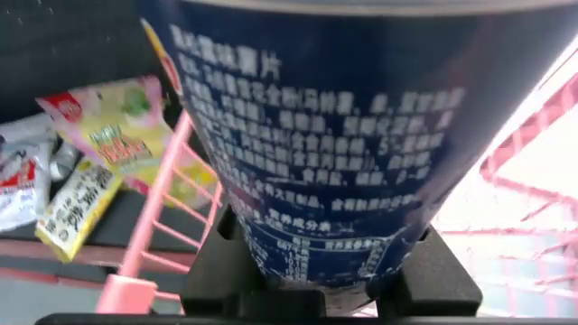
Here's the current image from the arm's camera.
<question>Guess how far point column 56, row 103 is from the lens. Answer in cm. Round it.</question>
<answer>about 35 centimetres</answer>
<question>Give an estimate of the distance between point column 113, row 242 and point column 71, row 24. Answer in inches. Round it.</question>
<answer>about 13 inches</answer>
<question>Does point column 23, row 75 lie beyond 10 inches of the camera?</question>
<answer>yes</answer>
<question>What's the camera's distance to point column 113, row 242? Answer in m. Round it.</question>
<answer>about 0.46 metres</answer>
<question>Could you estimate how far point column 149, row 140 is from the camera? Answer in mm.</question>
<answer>about 331 millimetres</answer>
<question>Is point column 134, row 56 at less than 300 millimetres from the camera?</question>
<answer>no</answer>
